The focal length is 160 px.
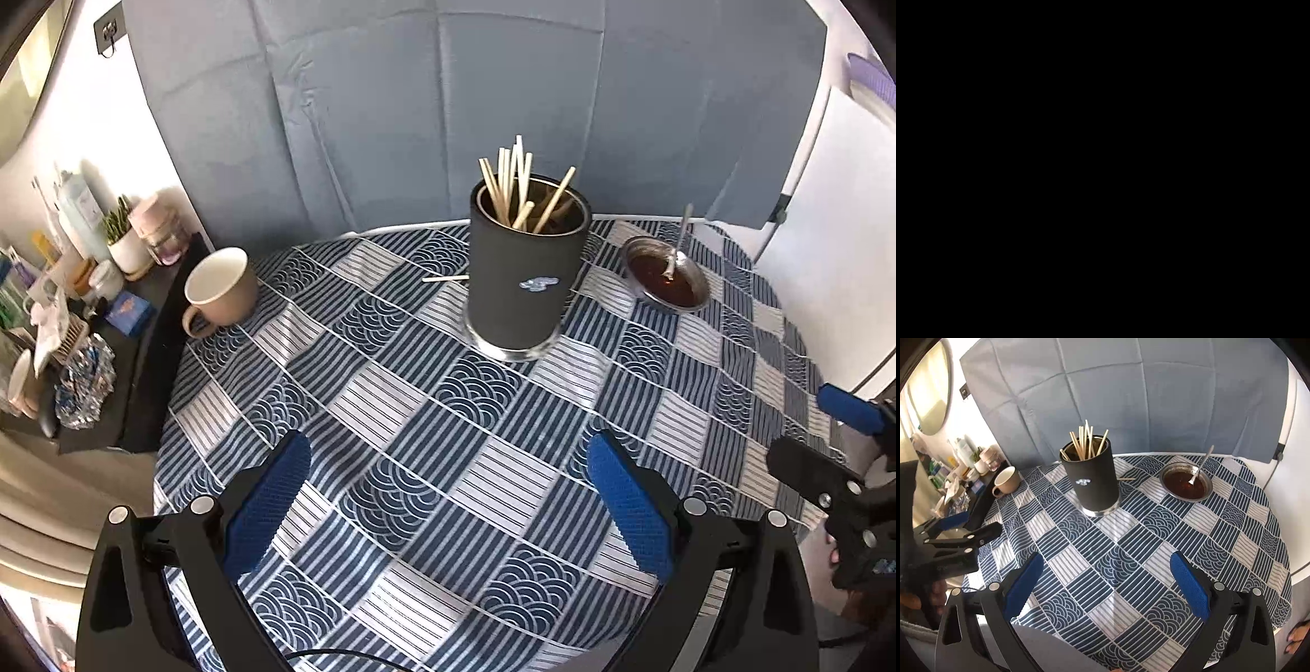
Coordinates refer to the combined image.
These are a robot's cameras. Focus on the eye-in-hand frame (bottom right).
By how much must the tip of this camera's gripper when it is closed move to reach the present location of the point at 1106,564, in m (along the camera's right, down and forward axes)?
(0.003, 0.077, 0.186)

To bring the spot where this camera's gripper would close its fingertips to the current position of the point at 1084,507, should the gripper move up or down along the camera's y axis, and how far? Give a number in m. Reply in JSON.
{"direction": "up", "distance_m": 0.040}

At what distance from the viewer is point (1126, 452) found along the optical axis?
512mm

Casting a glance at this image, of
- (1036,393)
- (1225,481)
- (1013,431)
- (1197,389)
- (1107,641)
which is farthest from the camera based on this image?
(1013,431)

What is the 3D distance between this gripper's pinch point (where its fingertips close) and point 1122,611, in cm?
19.9

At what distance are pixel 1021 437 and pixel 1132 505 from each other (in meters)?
0.462

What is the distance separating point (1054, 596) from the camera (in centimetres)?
28.5

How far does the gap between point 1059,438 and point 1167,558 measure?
48.3 cm

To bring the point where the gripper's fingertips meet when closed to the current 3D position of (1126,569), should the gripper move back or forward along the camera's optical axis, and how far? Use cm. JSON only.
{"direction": "forward", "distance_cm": 17.1}

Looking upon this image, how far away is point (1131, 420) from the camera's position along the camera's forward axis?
0.409 meters

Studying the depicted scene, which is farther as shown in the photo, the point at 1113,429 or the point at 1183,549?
the point at 1113,429

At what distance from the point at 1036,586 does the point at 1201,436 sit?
2.077 feet

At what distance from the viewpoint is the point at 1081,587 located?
0.958ft

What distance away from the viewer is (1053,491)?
0.482 metres

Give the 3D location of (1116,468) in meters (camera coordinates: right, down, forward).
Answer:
(0.038, -0.127, 0.488)

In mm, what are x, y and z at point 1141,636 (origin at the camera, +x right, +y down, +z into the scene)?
(68, 231, 212)

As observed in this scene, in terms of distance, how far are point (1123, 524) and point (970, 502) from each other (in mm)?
580

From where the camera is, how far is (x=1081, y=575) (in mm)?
308

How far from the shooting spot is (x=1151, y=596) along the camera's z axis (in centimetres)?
25.7

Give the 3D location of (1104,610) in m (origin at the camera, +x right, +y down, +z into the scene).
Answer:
(0.000, 0.193, 0.257)

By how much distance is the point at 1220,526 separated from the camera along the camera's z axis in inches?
12.04

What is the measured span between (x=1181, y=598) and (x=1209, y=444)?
1.577 feet

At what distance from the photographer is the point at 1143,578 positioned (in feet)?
0.928

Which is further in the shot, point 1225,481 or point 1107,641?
point 1225,481

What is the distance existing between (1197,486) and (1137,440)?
23.8 cm

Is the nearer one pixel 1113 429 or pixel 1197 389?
pixel 1197 389

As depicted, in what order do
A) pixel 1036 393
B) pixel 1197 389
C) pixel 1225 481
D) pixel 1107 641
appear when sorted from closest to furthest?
pixel 1107 641, pixel 1197 389, pixel 1036 393, pixel 1225 481
